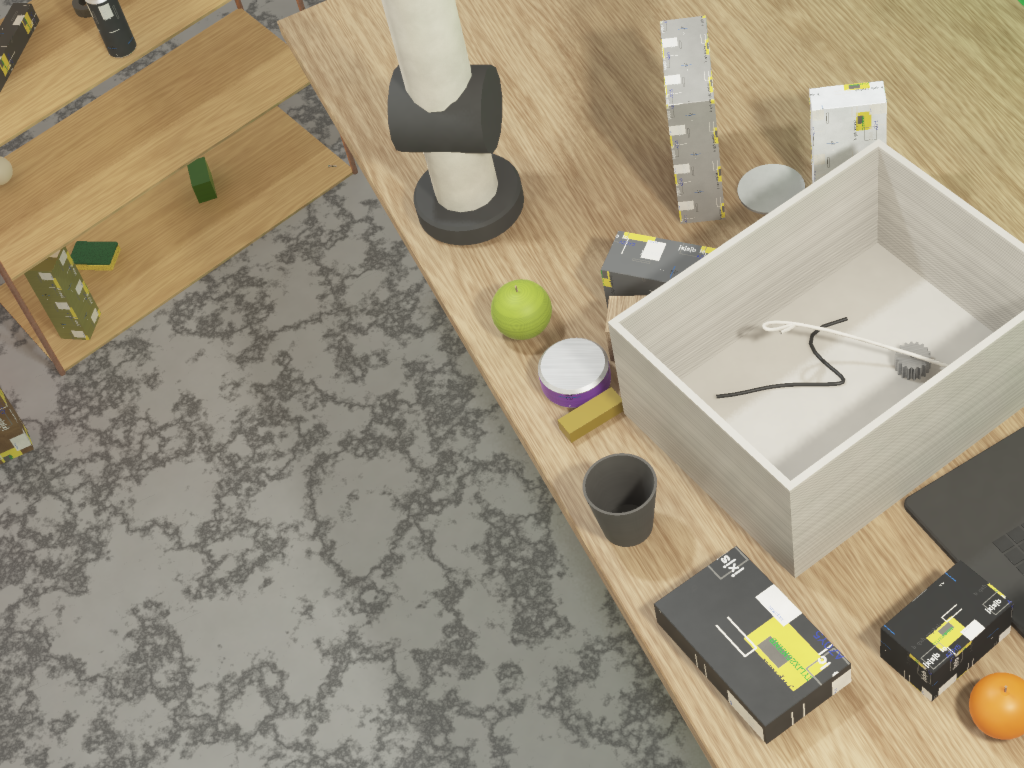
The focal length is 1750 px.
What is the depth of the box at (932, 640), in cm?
177.8
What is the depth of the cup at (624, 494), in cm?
192.3
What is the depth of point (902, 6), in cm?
240.5
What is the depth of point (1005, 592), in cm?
182.3
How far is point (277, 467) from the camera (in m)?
3.248
